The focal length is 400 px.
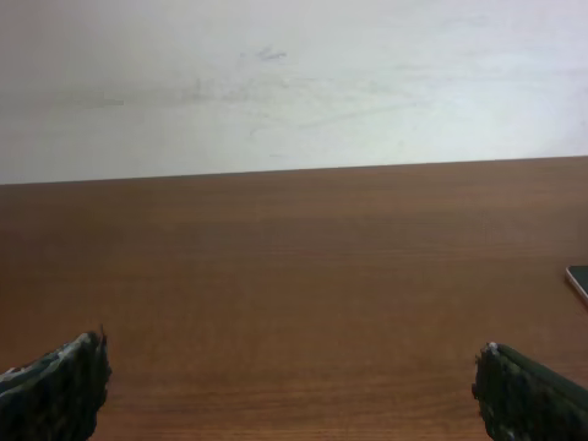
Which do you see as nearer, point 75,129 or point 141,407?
point 141,407

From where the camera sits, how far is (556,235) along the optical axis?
0.425m

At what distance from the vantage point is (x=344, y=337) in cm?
32.5

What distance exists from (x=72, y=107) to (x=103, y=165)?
0.095 metres

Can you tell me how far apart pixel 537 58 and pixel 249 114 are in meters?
0.404

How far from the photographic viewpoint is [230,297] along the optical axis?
0.378 m

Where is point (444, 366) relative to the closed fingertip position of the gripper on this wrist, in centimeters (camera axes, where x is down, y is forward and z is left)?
(7.5, 19.8, -11.1)

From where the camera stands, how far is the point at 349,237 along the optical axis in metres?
0.454

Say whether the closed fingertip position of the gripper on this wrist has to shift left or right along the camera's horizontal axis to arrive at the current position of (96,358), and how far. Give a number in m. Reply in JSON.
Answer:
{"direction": "left", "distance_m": 0.046}

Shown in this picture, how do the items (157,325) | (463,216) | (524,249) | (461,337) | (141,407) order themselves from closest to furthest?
(141,407) < (461,337) < (157,325) < (524,249) < (463,216)

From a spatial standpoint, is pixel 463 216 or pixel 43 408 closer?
pixel 43 408

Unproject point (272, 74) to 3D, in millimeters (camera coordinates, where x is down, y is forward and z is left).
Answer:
(-203, 551, 29)

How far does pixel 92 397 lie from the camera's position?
90 mm

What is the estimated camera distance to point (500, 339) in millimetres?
311

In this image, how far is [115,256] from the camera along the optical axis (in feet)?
1.484

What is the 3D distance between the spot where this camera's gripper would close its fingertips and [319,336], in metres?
0.242

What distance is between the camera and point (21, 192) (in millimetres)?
625

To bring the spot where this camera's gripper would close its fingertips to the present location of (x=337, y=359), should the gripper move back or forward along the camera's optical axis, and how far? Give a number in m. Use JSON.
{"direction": "forward", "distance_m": 0.211}

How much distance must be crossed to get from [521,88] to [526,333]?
0.388 metres

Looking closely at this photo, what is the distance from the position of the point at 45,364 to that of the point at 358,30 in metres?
0.539

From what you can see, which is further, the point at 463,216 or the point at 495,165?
the point at 495,165

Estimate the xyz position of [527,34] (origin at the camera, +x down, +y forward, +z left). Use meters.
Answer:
(-0.246, 0.517, -0.309)

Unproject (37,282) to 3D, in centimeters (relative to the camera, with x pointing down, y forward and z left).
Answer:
(6.5, 41.9, 27.0)

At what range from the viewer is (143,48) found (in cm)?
53.8

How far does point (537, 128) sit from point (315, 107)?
1.083 ft

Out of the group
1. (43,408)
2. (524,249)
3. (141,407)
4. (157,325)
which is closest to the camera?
(43,408)

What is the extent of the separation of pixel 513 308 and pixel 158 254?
0.361 m
